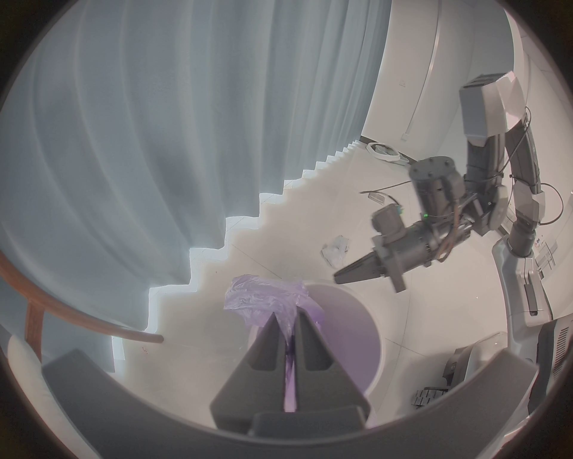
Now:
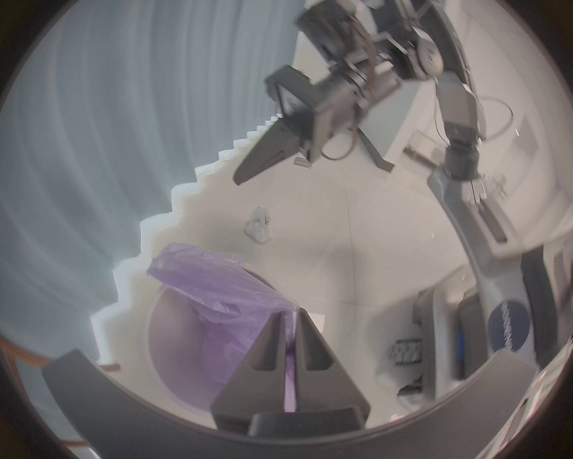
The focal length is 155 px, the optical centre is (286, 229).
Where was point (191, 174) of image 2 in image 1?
[280, 186]
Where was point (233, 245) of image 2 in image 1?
[309, 264]
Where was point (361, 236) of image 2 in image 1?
[419, 284]
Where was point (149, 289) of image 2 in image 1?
[223, 281]
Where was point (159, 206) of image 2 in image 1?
[249, 209]
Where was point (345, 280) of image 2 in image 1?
[398, 321]
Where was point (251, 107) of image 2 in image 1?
[336, 134]
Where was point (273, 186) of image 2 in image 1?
[349, 216]
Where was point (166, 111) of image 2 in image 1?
[275, 124]
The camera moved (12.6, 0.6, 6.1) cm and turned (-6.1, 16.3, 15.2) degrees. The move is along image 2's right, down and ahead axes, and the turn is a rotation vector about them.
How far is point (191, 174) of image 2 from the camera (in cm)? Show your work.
Match in image 1: (280, 186)
Lens distortion: too large to triangulate
Depth ≈ 58.7 cm
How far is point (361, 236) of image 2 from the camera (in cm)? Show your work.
Match in image 1: (419, 284)
Lens distortion: too large to triangulate
Depth ≈ 63.4 cm
